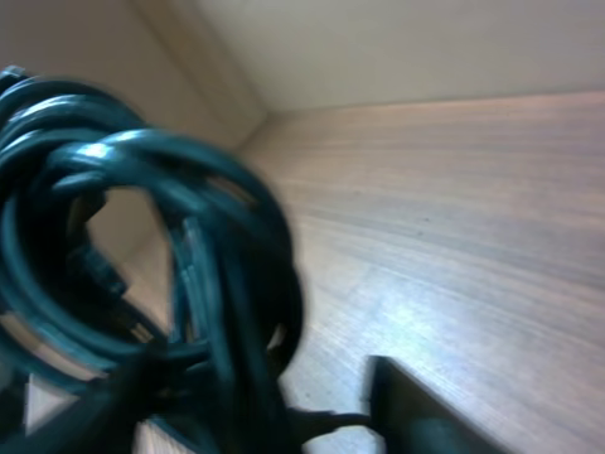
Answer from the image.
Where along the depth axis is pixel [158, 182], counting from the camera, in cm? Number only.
8.5
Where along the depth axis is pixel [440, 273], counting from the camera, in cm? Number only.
40.0
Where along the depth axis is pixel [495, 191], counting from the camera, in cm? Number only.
43.3
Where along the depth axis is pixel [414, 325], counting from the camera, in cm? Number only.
37.3
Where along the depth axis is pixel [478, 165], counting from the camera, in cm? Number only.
47.3
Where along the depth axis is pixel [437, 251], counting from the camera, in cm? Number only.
41.8
